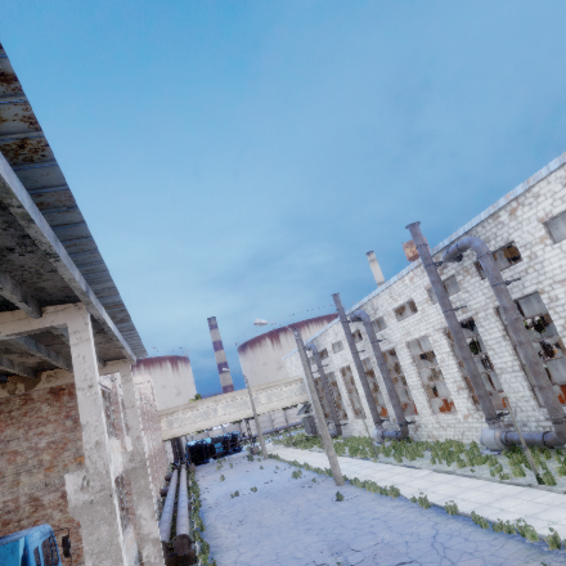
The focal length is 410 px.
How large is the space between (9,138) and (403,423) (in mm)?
31480

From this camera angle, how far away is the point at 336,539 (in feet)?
49.6

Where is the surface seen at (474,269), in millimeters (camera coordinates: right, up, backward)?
(10014, 701, -22914)

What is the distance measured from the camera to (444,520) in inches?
573

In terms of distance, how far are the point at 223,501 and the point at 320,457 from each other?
35.8 ft

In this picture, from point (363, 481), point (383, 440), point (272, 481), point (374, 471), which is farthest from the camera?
point (383, 440)

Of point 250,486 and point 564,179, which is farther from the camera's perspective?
point 250,486

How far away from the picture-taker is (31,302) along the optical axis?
7142mm

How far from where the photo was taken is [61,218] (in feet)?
16.6

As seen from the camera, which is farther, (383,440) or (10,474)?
(383,440)

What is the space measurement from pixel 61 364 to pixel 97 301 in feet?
18.1

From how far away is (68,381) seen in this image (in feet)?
44.7

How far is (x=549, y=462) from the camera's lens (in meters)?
18.3

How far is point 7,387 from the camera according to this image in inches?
515

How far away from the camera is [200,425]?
1972 inches

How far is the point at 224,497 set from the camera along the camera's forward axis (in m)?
28.2

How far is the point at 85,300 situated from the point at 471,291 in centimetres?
2121

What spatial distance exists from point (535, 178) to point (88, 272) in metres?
18.5

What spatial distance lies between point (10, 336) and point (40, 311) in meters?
0.75

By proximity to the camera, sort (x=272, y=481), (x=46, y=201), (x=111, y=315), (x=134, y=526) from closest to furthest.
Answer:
1. (x=46, y=201)
2. (x=111, y=315)
3. (x=134, y=526)
4. (x=272, y=481)

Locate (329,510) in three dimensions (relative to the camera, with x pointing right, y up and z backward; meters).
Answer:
(2.06, -10.44, -19.07)

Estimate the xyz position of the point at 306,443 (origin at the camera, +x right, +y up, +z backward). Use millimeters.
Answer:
(2464, -18082, -46653)
